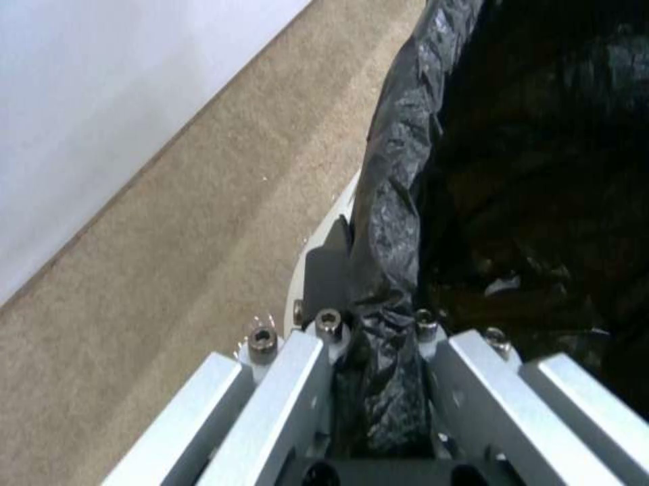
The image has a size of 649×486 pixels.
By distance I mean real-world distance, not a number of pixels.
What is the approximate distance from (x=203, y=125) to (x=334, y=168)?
202mm

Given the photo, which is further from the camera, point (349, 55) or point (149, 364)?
point (349, 55)

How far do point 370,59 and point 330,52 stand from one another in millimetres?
81

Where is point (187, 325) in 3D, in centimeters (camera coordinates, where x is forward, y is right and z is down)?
(39.1, -16.2, 7.4)

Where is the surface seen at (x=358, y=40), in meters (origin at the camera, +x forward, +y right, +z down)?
(0.654, 0.066, -0.299)

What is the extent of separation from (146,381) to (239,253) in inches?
6.03

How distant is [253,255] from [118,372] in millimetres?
180

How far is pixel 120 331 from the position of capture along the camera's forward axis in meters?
0.371

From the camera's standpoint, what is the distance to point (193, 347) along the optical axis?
384 millimetres

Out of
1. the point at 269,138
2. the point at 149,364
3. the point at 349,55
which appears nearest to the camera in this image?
the point at 149,364

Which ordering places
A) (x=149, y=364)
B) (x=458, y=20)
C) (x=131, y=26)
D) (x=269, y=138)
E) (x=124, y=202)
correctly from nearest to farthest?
1. (x=458, y=20)
2. (x=131, y=26)
3. (x=149, y=364)
4. (x=124, y=202)
5. (x=269, y=138)

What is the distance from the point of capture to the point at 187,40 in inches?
15.61

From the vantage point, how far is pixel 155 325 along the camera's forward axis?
1.254ft

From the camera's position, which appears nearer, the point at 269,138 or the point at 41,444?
the point at 41,444

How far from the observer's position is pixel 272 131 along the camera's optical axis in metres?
0.520

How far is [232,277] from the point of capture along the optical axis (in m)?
0.424

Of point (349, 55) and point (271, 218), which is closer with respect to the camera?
point (271, 218)

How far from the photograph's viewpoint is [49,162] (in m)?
0.319

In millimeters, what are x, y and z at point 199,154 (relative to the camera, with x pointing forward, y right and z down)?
(473, -179, -94)

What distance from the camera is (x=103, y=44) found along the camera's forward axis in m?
0.304

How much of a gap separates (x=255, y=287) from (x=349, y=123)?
0.903 feet

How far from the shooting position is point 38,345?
34.8 cm

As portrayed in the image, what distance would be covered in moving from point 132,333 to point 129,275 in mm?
54
